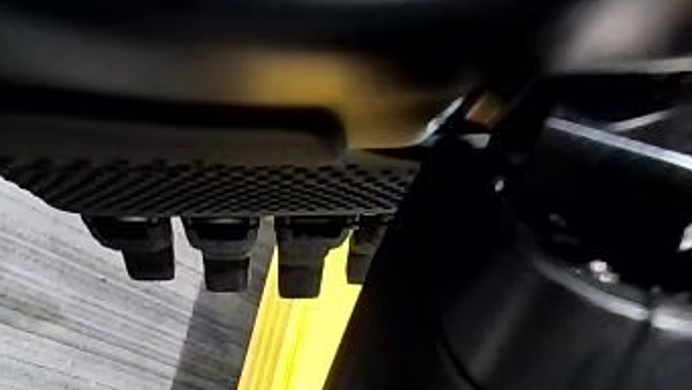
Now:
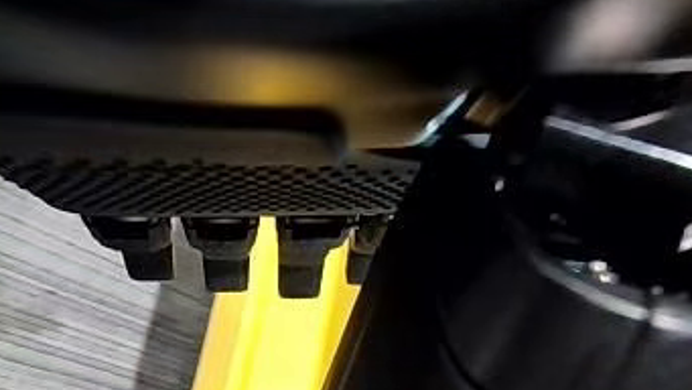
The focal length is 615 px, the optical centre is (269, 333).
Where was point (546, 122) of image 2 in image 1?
on the gripper
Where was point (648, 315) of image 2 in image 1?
on the gripper
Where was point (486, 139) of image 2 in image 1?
on the gripper
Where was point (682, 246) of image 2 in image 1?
on the gripper
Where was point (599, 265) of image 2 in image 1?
on the gripper
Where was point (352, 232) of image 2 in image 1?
on the gripper
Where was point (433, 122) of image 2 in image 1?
on the gripper
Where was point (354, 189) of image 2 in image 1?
on the gripper
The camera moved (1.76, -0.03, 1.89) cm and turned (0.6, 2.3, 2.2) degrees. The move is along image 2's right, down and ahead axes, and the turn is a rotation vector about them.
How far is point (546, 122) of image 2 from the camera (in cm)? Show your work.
In image 1: it moves with the camera, so can't triangulate
Depth ≈ 5.7 cm
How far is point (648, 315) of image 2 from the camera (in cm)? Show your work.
In image 1: it moves with the camera, so can't triangulate
Depth ≈ 5.6 cm
